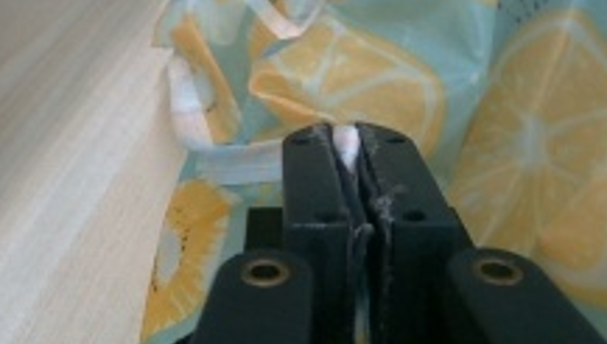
If I drew a straight line from the point at (113, 15) to the point at (76, 174), how long would it be, in centimeters?
The real-world distance between the point at (113, 15) and the point at (76, 174) is approximately 6.1 centimetres.
please estimate depth for the point at (65, 110)
(in centimeters)
By my estimate, the point at (65, 110) is 19.7 centimetres from the camera.
camera to the point at (443, 127) distance pls
(in centimeters)
Looking through the camera, the point at (443, 127) is about 15.6 centimetres away.
does the point at (409, 244) sit closer to the lens than the point at (76, 174) does
Write 1 for yes and 0 for no.
1
I want to know how far the point at (563, 320) is from the camera. (in centimeters)
From the viewpoint of this photo, the point at (563, 320) is 6.5 centimetres away.
From this vantage point, how far off is the point at (113, 15), in centimeters?
Measured from the camera, the point at (113, 15) is 21.3 centimetres away.
how far the point at (563, 320) from the point at (443, 127)
(in centimeters)
The Euclidean distance from the point at (563, 320) to the point at (443, 127) measures 9.6 centimetres.
Is the point at (37, 121) less than 9 centimetres out from the lens? Write 1 for yes and 0 for no.
0
